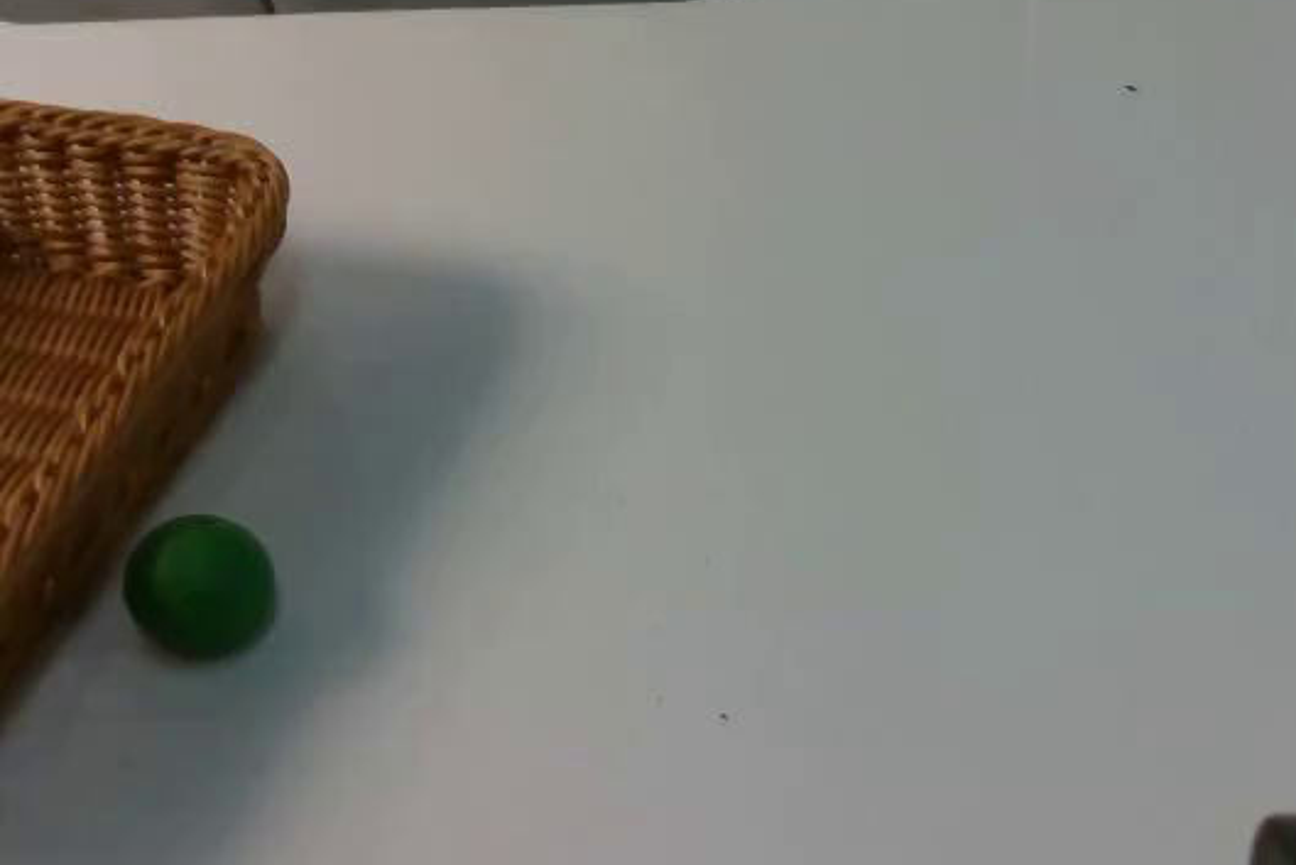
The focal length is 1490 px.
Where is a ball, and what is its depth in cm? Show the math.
Position in the image: (199, 586)
Endpoints: (199, 515), (199, 660)
Size in pixels = 660 - 515 = 145 px
Actual size: about 4.6 cm
Depth = focal length * actual size / size in pixels = 1490 * 4.6 / 145 = 47.3 cm
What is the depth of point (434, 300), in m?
0.601
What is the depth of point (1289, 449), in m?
0.524
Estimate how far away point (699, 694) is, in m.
0.468
